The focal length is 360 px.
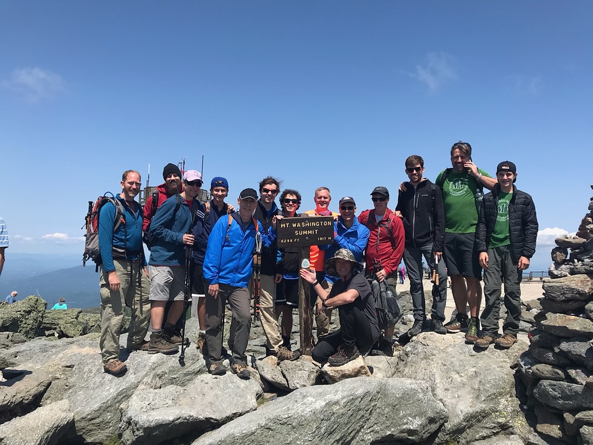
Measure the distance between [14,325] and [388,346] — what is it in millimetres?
17171

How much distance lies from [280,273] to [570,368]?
5159 millimetres

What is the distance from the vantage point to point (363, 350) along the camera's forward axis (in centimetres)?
692

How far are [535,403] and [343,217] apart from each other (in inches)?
183

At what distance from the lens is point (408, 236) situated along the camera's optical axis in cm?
754

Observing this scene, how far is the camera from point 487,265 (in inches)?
273

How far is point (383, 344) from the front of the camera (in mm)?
7703

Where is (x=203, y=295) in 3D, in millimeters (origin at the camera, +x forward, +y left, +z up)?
(7238, 1880, -1466)

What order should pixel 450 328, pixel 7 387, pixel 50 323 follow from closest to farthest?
1. pixel 7 387
2. pixel 450 328
3. pixel 50 323

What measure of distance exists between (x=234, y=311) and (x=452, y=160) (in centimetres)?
533

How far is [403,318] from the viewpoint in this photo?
17.8 m

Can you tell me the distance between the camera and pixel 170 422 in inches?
219

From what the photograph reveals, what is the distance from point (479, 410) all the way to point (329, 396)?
9.13 ft

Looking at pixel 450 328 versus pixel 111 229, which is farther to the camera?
pixel 450 328

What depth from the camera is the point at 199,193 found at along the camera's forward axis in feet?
24.2

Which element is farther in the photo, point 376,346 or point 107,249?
point 376,346

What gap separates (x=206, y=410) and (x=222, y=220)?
3.22 m

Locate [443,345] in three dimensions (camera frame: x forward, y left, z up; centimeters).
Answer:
(720, -296, -247)

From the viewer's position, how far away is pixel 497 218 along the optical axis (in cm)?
690

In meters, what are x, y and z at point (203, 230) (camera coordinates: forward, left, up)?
(6.97, 1.81, -0.16)

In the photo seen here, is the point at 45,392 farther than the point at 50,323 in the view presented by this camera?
No

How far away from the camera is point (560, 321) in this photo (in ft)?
19.7

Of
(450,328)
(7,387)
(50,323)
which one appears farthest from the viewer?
(50,323)
